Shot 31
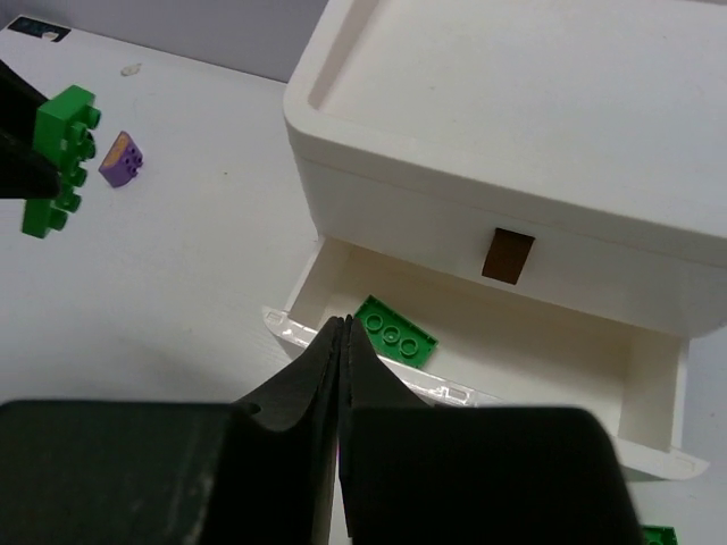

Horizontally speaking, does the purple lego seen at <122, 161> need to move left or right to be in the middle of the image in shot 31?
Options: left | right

right

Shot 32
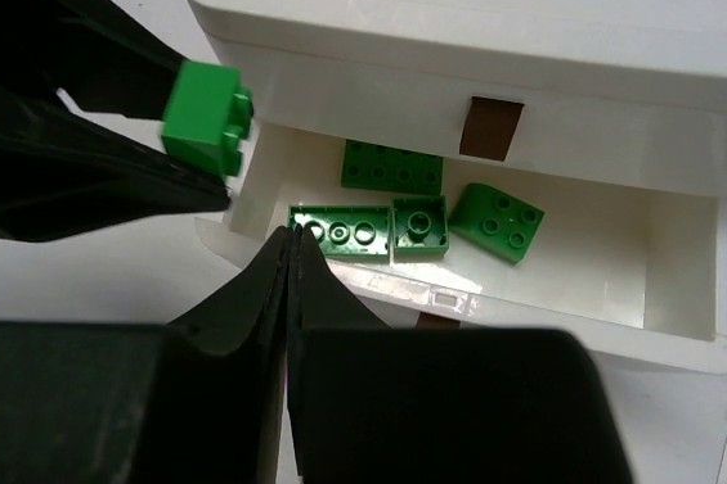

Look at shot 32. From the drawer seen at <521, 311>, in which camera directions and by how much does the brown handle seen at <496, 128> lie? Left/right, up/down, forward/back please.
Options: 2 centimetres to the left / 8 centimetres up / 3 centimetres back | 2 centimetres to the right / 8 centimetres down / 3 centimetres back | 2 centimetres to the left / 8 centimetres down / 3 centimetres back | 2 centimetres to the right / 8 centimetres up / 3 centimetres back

2 centimetres to the left / 8 centimetres up / 3 centimetres back

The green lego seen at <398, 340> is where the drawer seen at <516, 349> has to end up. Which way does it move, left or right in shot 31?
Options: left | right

left

